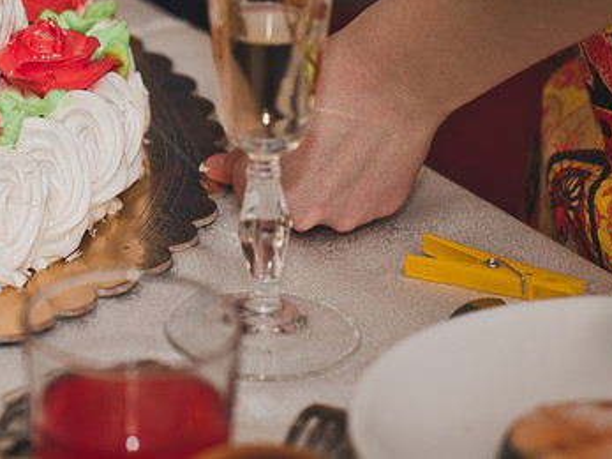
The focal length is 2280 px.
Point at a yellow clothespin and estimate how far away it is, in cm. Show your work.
Location: (485, 272)
Edges: (404, 256), (581, 292)
Size in the image = sqrt((581 - 404)**2 + (292 - 256)**2) = 181 px
Physical size ~ 6.8 cm
Distance = focal length * physical size / size in the image = 2280 * 6.8 / 181 = 85.7 cm
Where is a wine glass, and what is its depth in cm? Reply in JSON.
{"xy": [276, 43], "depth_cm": 78.7}
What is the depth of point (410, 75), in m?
0.871
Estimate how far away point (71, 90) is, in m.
0.921
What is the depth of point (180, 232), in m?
0.888
